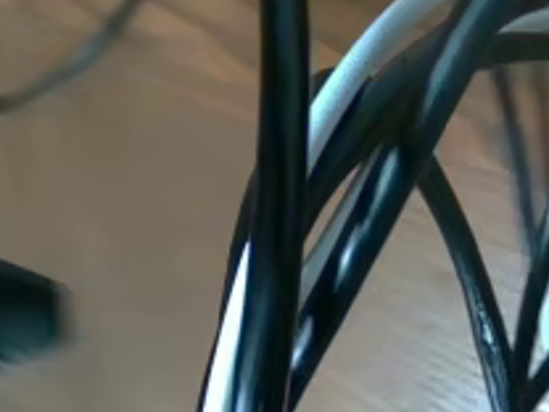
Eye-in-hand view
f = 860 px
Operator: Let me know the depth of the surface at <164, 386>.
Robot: 33.1 centimeters
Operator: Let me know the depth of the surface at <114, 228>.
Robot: 34.7 centimeters
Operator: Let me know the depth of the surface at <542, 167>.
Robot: 22.8 centimeters
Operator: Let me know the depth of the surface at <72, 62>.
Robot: 36.1 centimeters
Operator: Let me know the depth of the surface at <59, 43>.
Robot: 36.7 centimeters
